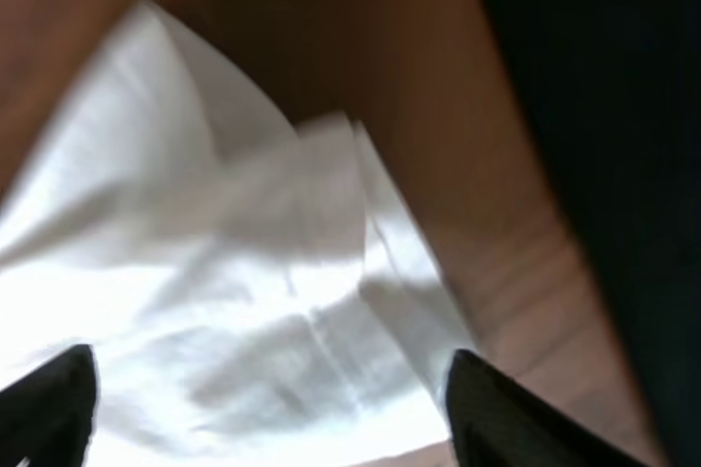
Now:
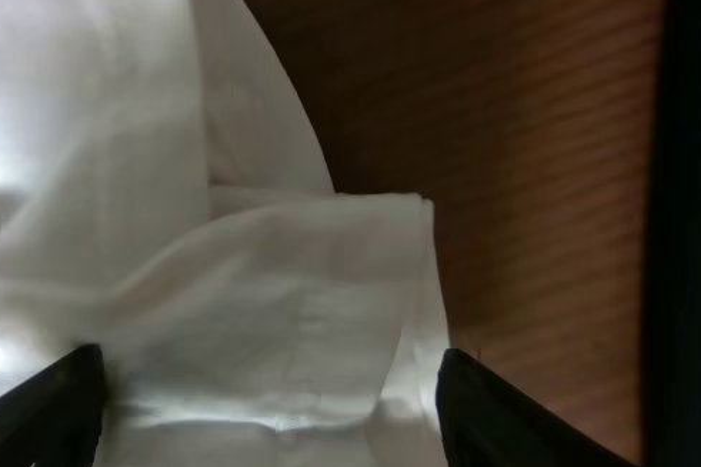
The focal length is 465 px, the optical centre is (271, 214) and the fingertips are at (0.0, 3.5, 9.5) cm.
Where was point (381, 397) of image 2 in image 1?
[365, 268]
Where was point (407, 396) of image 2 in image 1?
[386, 264]
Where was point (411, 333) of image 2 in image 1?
[372, 210]
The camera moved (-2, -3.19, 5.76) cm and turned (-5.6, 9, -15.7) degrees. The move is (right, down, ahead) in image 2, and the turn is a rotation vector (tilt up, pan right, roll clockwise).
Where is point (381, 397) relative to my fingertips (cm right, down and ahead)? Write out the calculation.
Same point in image 1: (365, 268)
Lens distortion: small
Corrected for the turn = (365, 268) rotated by (5.6, -9, 15.7) degrees = (280, 235)
Parallax in y = 235 - 397 = -162 px
Pixels from centre = 235 - 214 = 21 px
Depth = (focal length * move down - pixels from centre * move ahead) / parallax = (465 * (-3.19) - 21 * 5.76) / (-162) = (-1483.35 - 120.96) / (-162) = -1604.31 / (-162) = 9.9 cm
Right of the camera = (x - centre x) * depth / focal length = (381 - 271) * 9.9 / 465 = 2.3 cm
Down from the camera = (y - centre y) * depth / focal length = (397 - 214) * 9.9 / 465 = 3.9 cm
From the fingertips = (right, down, depth) - fingertips = (2.3, 3.9, 9.9) - (0.0, 3.5, 9.5) = (2.3, 0.4, 0.4) cm
Between the fingers? maybe
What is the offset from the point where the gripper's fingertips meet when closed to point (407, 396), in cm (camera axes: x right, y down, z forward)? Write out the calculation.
Same point in image 1: (386, 264)
Lens distortion: small
Corrected for the turn = (386, 264) rotated by (5.6, -9, 15.7) degrees = (300, 237)
Parallax in y = 237 - 396 = -159 px
Pixels from centre = 237 - 214 = 23 px
Depth = (focal length * move down - pixels from centre * move ahead) / parallax = (465 * (-3.19) - 23 * 5.76) / (-159) = (-1483.35 - 132.48) / (-159) = -1615.83 / (-159) = 10.2 cm
Right of the camera = (x - centre x) * depth / focal length = (407 - 271) * 10.2 / 465 = 3.0 cm
Down from the camera = (y - centre y) * depth / focal length = (396 - 214) * 10.2 / 465 = 4.0 cm
From the fingertips = (right, down, depth) - fingertips = (3.0, 4.0, 10.2) - (0.0, 3.5, 9.5) = (3.0, 0.5, 0.7) cm
Between the fingers? maybe
